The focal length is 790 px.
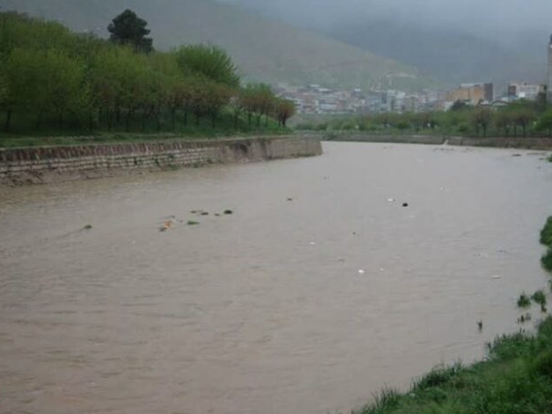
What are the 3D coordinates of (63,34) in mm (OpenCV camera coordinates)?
(-16619, -13481, 61953)

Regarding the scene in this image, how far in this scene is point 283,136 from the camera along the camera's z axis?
7512 cm

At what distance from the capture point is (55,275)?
1533 cm

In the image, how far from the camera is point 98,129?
53.8m

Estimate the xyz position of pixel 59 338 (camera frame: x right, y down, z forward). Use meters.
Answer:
(-2.92, 1.77, 10.66)

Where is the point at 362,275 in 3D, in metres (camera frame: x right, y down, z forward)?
(1.68, 1.33, 15.35)

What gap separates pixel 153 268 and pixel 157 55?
62.8 metres

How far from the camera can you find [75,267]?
641 inches

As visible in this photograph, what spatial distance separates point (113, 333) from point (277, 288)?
3979 millimetres

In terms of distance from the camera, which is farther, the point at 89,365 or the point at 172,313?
the point at 172,313

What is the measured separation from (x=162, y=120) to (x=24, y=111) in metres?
18.0

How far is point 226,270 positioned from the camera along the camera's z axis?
52.4ft

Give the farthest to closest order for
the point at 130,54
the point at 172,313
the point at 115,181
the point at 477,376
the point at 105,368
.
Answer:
the point at 130,54
the point at 115,181
the point at 172,313
the point at 105,368
the point at 477,376

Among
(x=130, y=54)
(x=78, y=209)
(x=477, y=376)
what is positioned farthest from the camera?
(x=130, y=54)

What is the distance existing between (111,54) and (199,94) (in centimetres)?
904

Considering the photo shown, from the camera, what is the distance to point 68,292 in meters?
13.7

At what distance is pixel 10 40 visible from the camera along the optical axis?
5390cm

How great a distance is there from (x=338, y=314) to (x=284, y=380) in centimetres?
327

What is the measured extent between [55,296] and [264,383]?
5.71m

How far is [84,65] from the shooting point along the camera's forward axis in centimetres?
5327

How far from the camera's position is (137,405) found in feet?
26.9

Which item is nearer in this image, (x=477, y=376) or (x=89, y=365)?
(x=477, y=376)
